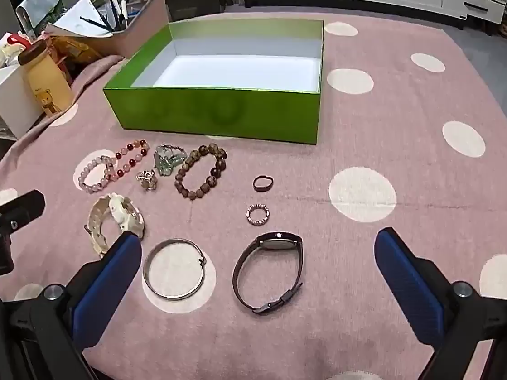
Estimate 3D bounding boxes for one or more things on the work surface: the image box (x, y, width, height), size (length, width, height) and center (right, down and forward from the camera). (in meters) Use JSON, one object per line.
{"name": "black fitness tracker", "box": [232, 232, 71, 83], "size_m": [0.064, 0.060, 0.029], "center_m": [0.010, 0.071, 0.225]}

